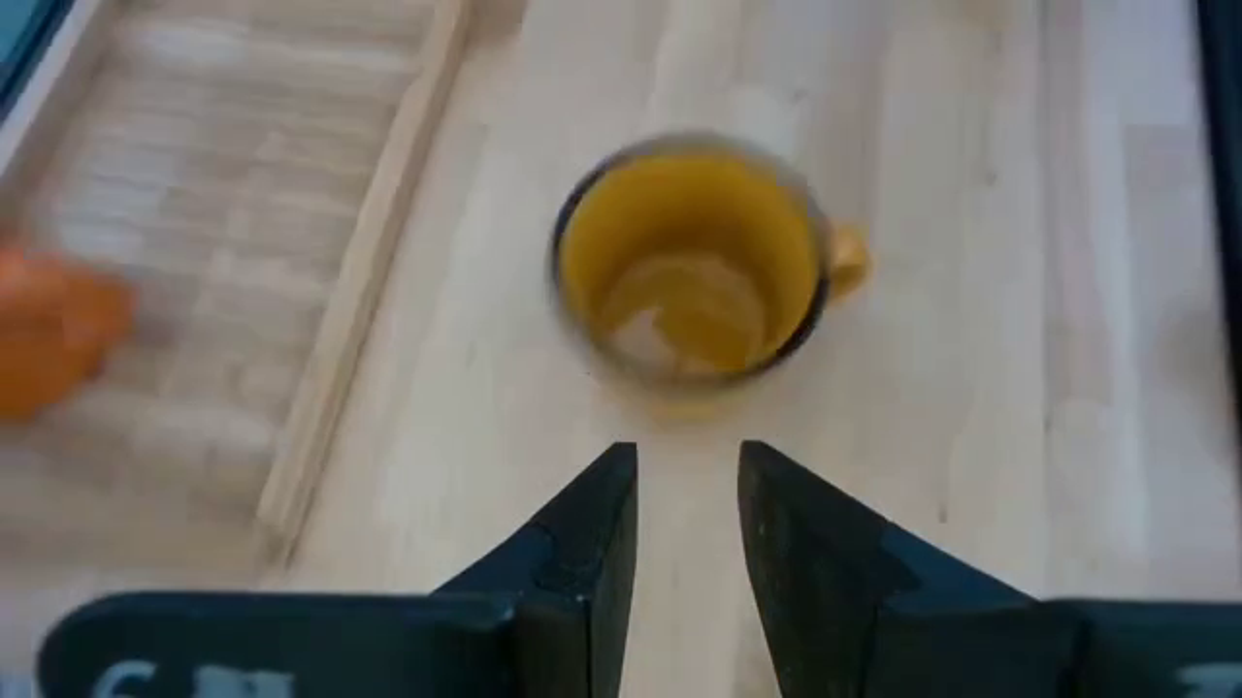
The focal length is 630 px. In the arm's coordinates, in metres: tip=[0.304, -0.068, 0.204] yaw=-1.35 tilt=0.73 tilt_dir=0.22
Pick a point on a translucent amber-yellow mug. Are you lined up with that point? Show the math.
Translucent amber-yellow mug: at (705, 260)
Spot straight below the gripper: (649, 556)
Gap right in the image: about 0.031 m
Gap up in the image: about 0.146 m
Image right, in the arm's axes = (cos(yaw), sin(yaw)) = (cos(-1.35), sin(-1.35)) = (0.219, -0.976)
Image up, in the arm's axes = (-sin(yaw), cos(yaw)) = (0.976, 0.219)
Move = gap right * image right + gap up * image up = 0.031 * (0.219, -0.976) + 0.146 * (0.976, 0.219) = (0.149, 0.002) m
Goal = tip + move = (0.304, -0.068) + (0.149, 0.002) = (0.453, -0.066) m
Distance to move = sqrt(0.149^2 + 0.002^2) = 0.149 m
Lined up (within 0.02 m)? 0.149 >= 0.02, so no
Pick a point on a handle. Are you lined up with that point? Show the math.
Handle: at (843, 274)
Spot straight below the gripper: (649, 556)
Gap right in the image: about 0.097 m
Gap up in the image: about 0.131 m
Image right, in the arm's axes = (cos(yaw), sin(yaw)) = (cos(-1.35), sin(-1.35)) = (0.219, -0.976)
Image up, in the arm's axes = (-sin(yaw), cos(yaw)) = (0.976, 0.219)
Move = gap right * image right + gap up * image up = 0.097 * (0.219, -0.976) + 0.131 * (0.976, 0.219) = (0.149, -0.066) m
Goal = tip + move = (0.304, -0.068) + (0.149, -0.066) = (0.453, -0.134) m
Distance to move = sqrt(0.149^2 + (-0.066)^2) = 0.163 m
Lined up (within 0.02 m)? 0.163 >= 0.02, so no
